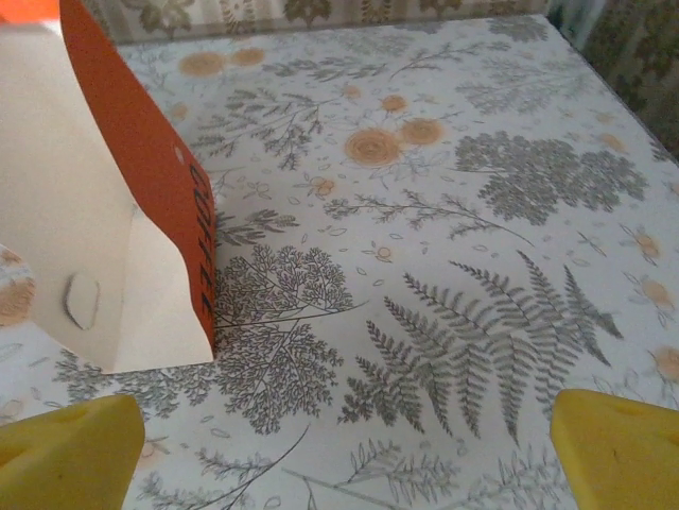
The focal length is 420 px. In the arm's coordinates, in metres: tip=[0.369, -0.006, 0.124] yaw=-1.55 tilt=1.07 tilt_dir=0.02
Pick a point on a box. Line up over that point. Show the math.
Box: pixel (96, 213)
Going straight down, the gripper lands at: (348, 483)
Offset right in the picture: about -0.137 m
Offset up in the picture: about 0.129 m
Picture right, in the arm's axes = (cos(yaw), sin(yaw)) = (cos(-1.55), sin(-1.55)) = (0.021, -1.000)
Picture up, in the arm's axes = (-sin(yaw), cos(yaw)) = (1.000, 0.021)
Move = offset right * picture right + offset up * picture up = -0.137 * (0.021, -1.000) + 0.129 * (1.000, 0.021) = (0.126, 0.140) m
Target = tip + move = (0.369, -0.006) + (0.126, 0.140) = (0.495, 0.134) m
Distance to move = sqrt(0.126^2 + 0.140^2) = 0.188 m
Lined up before the move (within 0.02 m)? 0.188 >= 0.02, so no
